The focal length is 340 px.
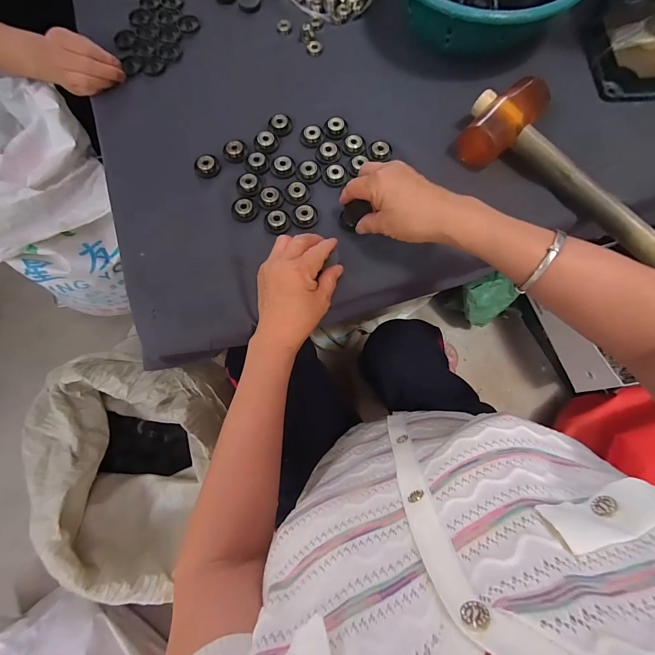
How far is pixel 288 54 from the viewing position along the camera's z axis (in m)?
0.502

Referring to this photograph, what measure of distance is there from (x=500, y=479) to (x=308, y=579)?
142mm

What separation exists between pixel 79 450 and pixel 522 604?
630mm

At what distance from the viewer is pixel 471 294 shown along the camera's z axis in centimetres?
76.1

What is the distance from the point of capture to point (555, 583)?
0.497 feet

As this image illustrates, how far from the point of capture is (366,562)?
0.210 m

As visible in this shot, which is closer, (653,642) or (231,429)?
(653,642)

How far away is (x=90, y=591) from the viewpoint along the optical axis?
0.472m

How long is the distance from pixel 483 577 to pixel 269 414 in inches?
8.42

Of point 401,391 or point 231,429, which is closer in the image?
point 231,429

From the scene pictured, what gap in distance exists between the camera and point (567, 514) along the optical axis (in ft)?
0.596

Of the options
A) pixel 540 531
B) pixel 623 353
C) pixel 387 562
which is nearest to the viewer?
pixel 540 531

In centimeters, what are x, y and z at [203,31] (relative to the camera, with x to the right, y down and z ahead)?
(-19.1, -45.6, 52.2)

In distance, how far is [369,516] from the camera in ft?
0.804

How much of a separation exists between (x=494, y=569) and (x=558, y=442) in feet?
0.449

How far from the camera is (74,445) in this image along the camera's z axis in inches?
21.41

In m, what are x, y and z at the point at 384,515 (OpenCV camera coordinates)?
(0.041, 0.134, 0.242)

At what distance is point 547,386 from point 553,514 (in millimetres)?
805

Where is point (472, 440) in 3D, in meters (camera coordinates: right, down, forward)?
(0.110, 0.085, 0.256)

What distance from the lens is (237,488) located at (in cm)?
30.2

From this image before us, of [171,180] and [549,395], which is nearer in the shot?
[171,180]

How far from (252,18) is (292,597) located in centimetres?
72.9

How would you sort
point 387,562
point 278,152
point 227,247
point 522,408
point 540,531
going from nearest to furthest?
point 540,531
point 387,562
point 227,247
point 278,152
point 522,408
